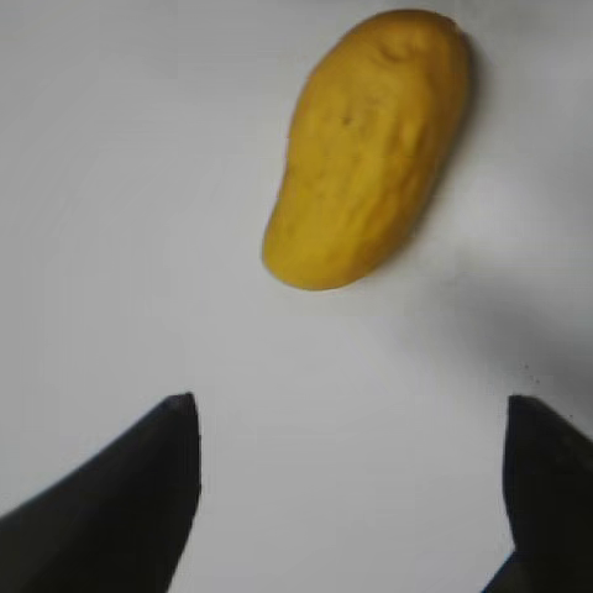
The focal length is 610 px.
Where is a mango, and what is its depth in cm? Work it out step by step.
Position in the image: (368, 146)
Opposite edges: (292, 119), (438, 180)
Size in pixels = √((438 - 292)² + (180 - 119)²) = 158 px
Real size ≈ 6.4 cm
Distance from the camera = focal length · real size / size in pixels = 610 · 6.4 / 158 = 24.7 cm
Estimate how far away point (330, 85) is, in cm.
23.7
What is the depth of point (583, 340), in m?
0.27
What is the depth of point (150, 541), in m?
0.09
